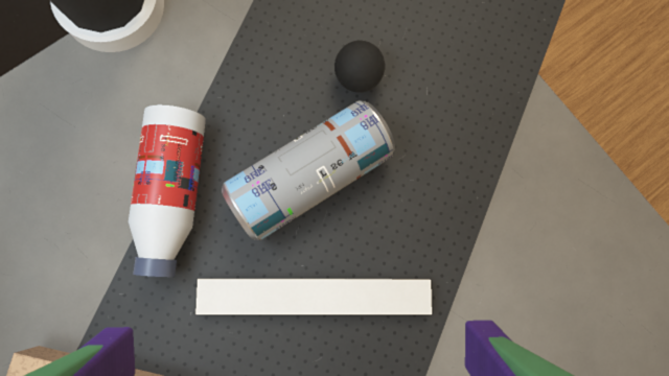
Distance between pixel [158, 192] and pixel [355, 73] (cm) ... 17.8 centimeters
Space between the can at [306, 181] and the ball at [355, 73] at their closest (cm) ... 1.3 centimeters
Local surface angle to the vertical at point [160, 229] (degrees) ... 61°
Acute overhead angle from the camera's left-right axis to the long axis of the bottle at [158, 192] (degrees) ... 86°
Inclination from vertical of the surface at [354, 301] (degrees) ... 90°
